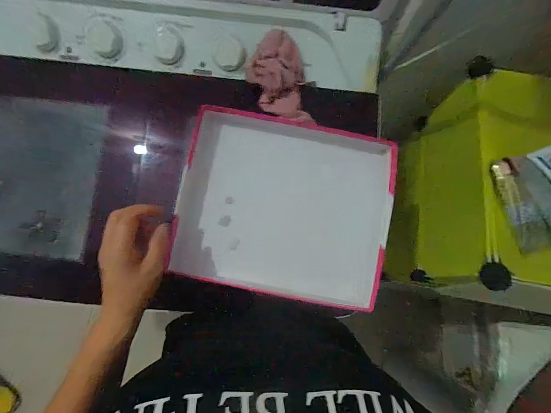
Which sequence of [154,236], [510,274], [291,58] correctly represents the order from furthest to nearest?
[291,58] > [510,274] > [154,236]

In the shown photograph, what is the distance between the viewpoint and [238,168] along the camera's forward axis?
16.73 inches

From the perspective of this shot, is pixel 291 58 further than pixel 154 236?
Yes

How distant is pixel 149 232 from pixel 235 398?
0.717ft

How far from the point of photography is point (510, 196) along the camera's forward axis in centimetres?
38.6

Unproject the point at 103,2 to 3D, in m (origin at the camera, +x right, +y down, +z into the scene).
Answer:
(-0.281, -0.332, 0.432)

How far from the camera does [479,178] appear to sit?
0.414 m

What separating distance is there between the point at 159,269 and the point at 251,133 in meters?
0.239

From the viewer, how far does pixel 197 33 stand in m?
0.451

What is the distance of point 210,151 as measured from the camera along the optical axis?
41.6 centimetres

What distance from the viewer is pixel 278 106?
0.423 meters

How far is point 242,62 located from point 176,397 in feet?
1.528

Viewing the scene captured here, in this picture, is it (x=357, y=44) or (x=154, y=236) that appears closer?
(x=154, y=236)

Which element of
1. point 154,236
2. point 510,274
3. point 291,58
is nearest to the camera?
point 154,236

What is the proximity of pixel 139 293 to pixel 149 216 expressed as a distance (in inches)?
3.60

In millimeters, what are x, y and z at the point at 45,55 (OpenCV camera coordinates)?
(-401, -262, 461)

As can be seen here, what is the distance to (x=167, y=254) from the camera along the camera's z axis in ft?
1.096

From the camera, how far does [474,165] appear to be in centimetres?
42.6

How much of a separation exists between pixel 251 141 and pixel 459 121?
36.0 centimetres

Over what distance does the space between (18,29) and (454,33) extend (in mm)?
721

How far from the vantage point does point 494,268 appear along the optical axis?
1.232ft

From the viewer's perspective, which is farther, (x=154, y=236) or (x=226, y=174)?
(x=226, y=174)

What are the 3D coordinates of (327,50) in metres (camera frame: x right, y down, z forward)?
(0.088, -0.269, 0.459)
